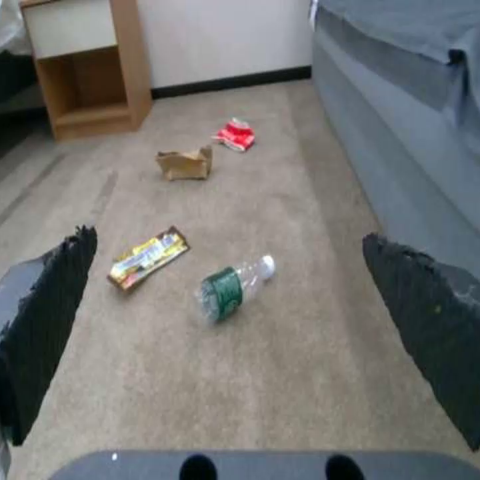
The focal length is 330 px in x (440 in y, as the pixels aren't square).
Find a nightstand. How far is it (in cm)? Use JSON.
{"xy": [92, 65], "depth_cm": 165.9}
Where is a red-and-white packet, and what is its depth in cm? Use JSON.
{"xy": [236, 135], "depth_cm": 117.8}
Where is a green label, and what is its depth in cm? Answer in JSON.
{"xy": [225, 282], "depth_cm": 58.2}
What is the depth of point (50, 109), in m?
1.471
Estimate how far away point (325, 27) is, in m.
1.120
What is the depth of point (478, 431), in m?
0.076
